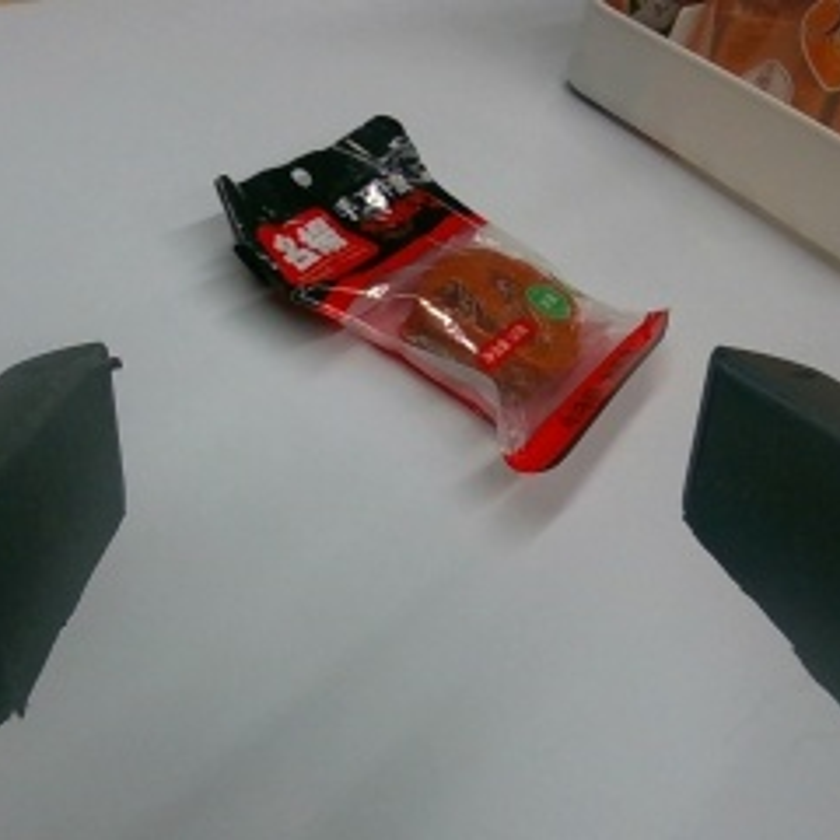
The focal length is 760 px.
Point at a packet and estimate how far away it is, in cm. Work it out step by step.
Position in the image: (351, 229)
Edge pixels: (287, 163), (604, 401)
Apparent size = sqrt((604 - 287)^2 + (401 - 163)^2) = 396 px
Real size: about 14.9 cm
Depth = focal length * real size / apparent size = 760 * 14.9 / 396 = 28.6 cm
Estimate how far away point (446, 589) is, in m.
0.209
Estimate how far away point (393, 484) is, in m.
0.228
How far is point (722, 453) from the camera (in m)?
0.093
